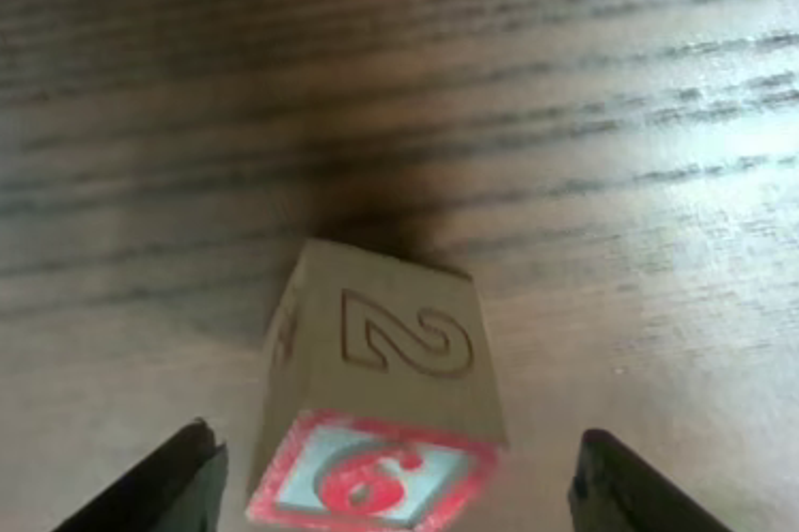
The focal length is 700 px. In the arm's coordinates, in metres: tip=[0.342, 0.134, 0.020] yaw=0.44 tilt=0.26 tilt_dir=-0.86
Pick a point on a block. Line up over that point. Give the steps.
Block: at (383, 439)
Where the gripper would land: (391, 464)
Offset right in the picture ≈ -0.001 m
Offset up in the picture ≈ 0.009 m
Picture right, in the arm's axes = (cos(yaw), sin(yaw)) = (cos(0.44), sin(0.44)) = (0.905, 0.426)
Picture up, in the arm's axes = (-sin(yaw), cos(yaw)) = (-0.426, 0.905)
Move = offset right × picture right + offset up × picture up = -0.001 × (0.905, 0.426) + 0.009 × (-0.426, 0.905) = (-0.005, 0.008) m
New position = tip + move = (0.342, 0.134) + (-0.005, 0.008) = (0.337, 0.142) m
Distance to move = √((-0.005)² + 0.008²) = 0.009 m
Lined up already (within 0.02 m)? 0.009 < 0.02, so yes
